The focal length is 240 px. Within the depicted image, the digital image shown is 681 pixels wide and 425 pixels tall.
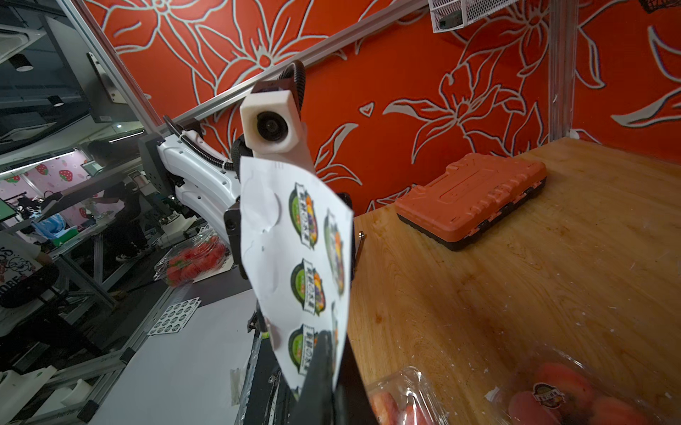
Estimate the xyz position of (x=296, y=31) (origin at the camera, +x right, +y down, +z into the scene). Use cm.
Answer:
(-8.9, -39.5, 57.3)

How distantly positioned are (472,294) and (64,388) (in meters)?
0.950

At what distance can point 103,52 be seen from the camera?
568 millimetres

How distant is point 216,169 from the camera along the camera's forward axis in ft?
1.265

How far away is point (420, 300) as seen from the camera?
1.364ft

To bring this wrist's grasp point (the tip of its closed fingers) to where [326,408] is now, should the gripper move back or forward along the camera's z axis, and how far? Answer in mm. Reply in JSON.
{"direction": "back", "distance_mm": 33}

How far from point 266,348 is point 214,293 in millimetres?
320

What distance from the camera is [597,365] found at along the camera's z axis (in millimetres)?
264

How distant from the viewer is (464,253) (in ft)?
1.511

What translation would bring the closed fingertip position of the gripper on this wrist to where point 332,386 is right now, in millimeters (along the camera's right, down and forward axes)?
(-1, -2, -27)

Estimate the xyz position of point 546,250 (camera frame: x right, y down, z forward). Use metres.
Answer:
(0.359, 0.067, 0.399)

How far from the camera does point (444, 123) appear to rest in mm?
675

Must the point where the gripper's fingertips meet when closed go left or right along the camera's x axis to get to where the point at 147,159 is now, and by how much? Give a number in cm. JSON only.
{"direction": "left", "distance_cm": 31.8}

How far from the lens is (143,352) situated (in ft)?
1.962

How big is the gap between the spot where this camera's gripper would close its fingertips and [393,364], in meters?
0.313

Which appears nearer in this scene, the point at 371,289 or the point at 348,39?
the point at 371,289

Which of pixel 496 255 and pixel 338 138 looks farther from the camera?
pixel 338 138

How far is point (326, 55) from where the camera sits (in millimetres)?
580

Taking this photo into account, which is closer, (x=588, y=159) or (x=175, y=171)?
(x=175, y=171)

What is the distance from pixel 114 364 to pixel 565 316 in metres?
0.908

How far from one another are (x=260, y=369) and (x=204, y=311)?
30.3 cm

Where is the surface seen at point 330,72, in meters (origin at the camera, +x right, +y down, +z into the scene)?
(-0.007, -0.324, 0.615)

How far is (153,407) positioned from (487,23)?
1.057m

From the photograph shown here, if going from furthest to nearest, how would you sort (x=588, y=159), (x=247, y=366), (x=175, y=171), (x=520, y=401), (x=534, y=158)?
1. (x=534, y=158)
2. (x=588, y=159)
3. (x=247, y=366)
4. (x=175, y=171)
5. (x=520, y=401)

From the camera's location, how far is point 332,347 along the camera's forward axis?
0.080 meters

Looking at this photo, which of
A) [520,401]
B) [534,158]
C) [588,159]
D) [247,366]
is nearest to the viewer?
[520,401]

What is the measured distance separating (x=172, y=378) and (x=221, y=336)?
0.357 feet
